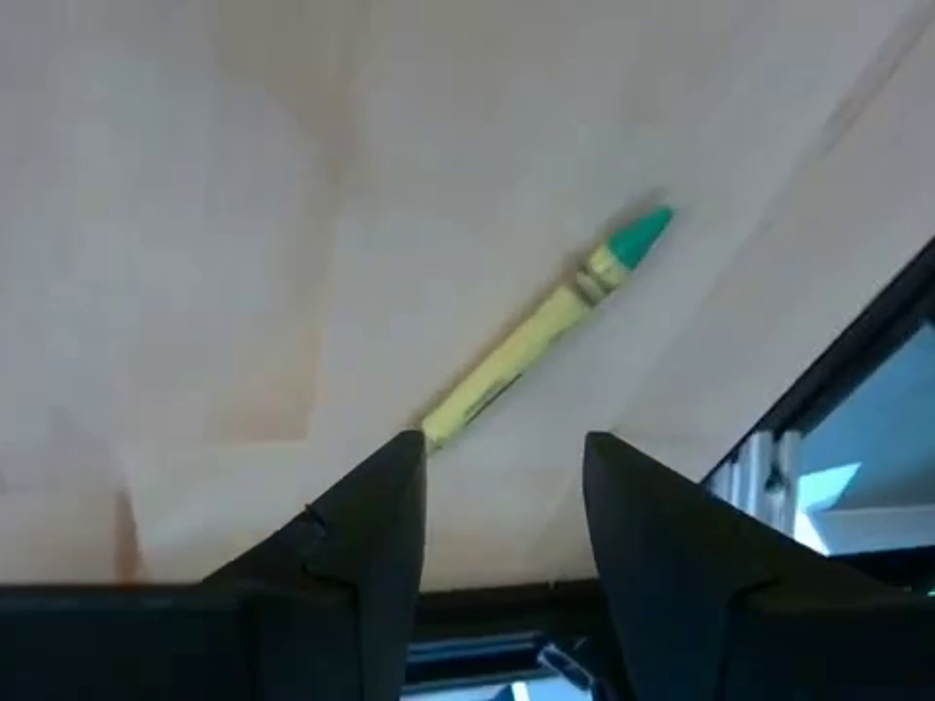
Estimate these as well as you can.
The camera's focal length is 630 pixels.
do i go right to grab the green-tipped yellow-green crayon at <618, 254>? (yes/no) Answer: Yes.
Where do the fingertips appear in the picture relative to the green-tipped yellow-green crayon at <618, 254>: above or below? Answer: Below.
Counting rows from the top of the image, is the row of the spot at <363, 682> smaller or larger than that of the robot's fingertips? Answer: Larger.
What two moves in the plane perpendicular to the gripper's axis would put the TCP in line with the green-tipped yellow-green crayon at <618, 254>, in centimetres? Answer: right by 2.3; up by 3.1
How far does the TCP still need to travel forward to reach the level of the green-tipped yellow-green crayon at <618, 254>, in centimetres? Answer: 3.1
